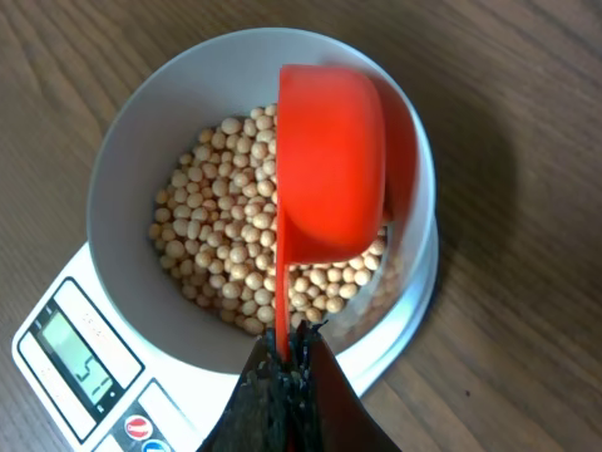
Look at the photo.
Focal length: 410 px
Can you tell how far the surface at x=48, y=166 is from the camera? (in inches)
Looks like 10.0 inches.
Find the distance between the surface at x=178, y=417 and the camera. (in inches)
Maybe 7.3 inches.
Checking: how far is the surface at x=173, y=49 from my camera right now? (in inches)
9.9 inches or so.
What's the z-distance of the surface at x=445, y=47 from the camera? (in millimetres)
Its depth is about 219 millimetres.
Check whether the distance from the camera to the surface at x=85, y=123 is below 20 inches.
yes
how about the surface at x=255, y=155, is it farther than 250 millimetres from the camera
no
